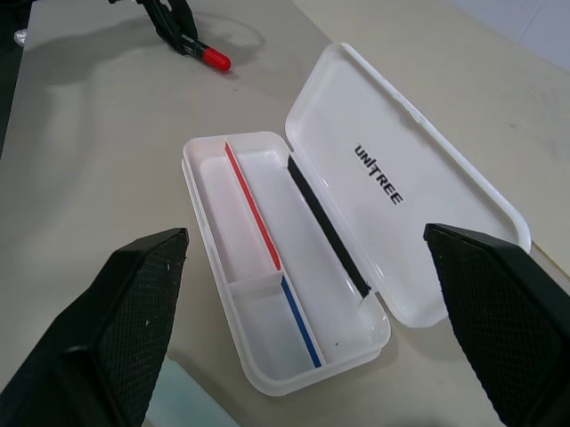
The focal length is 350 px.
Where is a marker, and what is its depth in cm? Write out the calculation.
Pixel: (200, 51)
Opposite edges: (183, 41), (229, 67)
Size in the image = sqrt((229 - 183)**2 + (67 - 41)**2) = 53 px
Actual size ~ 6.2 cm
Distance = focal length * actual size / size in the image = 350 * 6.2 / 53 = 40.9 cm
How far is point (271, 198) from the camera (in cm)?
28.0
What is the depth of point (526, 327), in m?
0.063
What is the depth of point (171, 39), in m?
0.397
